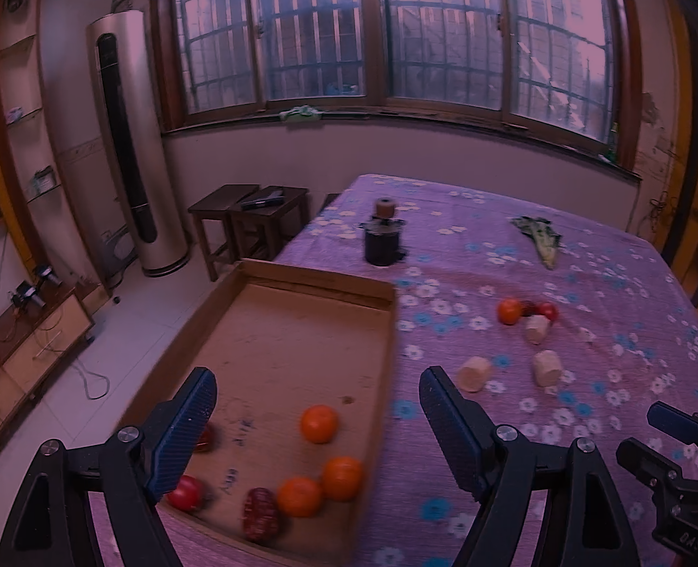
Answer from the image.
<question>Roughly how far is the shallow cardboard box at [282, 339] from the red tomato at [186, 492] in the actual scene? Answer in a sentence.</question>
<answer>In the real scene, the shallow cardboard box at [282, 339] and the red tomato at [186, 492] are separated by 7.5 in, point to point.</answer>
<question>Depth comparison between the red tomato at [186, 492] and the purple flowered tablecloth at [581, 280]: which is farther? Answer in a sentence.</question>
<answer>Of the red tomato at [186, 492] and the purple flowered tablecloth at [581, 280], the more distant from the viewpoint is the purple flowered tablecloth.</answer>
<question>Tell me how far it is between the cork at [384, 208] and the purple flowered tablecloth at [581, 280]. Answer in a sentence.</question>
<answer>The cork at [384, 208] and the purple flowered tablecloth at [581, 280] sit about 14.7 in from each other.</answer>
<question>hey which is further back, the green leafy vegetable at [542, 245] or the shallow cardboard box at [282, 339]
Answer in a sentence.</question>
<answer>When the green leafy vegetable at [542, 245] and the shallow cardboard box at [282, 339] are compared by camera distance, the farther is the green leafy vegetable.</answer>
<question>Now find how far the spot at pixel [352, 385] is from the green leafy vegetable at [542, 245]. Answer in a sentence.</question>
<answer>Measured in 3D, the distance from the green leafy vegetable at [542, 245] to the spot at pixel [352, 385] is 17.2 in.</answer>
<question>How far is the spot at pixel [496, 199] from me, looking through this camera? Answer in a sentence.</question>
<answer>The camera sees the spot at pixel [496, 199] at a depth of 27.0 in.</answer>
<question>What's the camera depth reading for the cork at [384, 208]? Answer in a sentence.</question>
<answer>The distance between the lens and the cork at [384, 208] is 16.8 in.</answer>
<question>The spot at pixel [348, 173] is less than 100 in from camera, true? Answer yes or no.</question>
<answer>yes</answer>
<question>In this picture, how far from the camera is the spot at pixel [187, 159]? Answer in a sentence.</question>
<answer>The estimated depth of the spot at pixel [187, 159] from the camera is 64.9 in.</answer>
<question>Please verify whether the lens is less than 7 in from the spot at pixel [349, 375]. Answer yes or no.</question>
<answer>no</answer>
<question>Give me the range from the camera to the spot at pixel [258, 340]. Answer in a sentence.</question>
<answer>The distance between the lens and the spot at pixel [258, 340] is 12.6 in.</answer>
